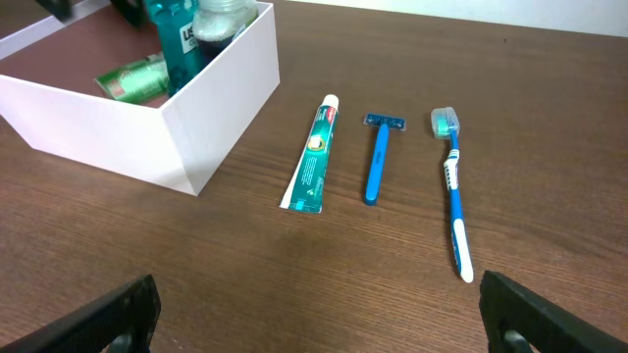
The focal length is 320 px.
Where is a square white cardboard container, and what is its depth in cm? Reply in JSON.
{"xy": [164, 145], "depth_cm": 23.4}
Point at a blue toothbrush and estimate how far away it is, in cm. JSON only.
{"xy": [445, 126], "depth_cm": 32.3}
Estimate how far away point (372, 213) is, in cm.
26.6
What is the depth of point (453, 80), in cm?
40.1
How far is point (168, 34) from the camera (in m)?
0.28
